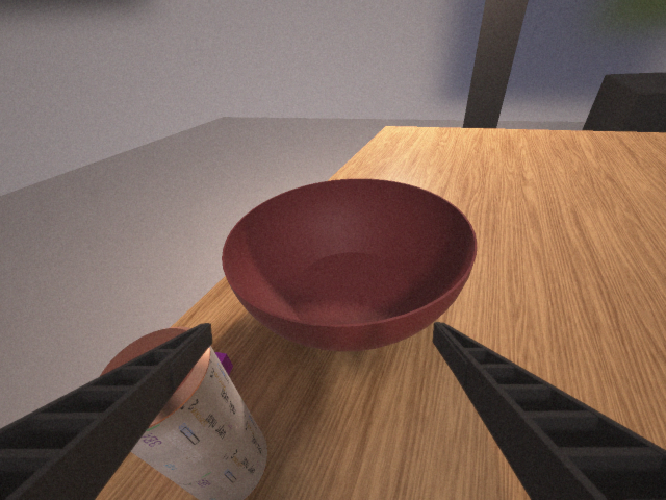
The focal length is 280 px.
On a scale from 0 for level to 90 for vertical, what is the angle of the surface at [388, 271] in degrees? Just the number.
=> 0
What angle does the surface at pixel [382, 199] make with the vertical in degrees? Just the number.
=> 15
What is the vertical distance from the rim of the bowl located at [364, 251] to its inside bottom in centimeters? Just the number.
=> 8.7
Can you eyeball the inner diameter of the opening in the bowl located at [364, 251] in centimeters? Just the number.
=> 24.0
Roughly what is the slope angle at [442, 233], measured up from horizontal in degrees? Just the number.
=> 69
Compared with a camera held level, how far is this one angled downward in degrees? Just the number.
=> 37
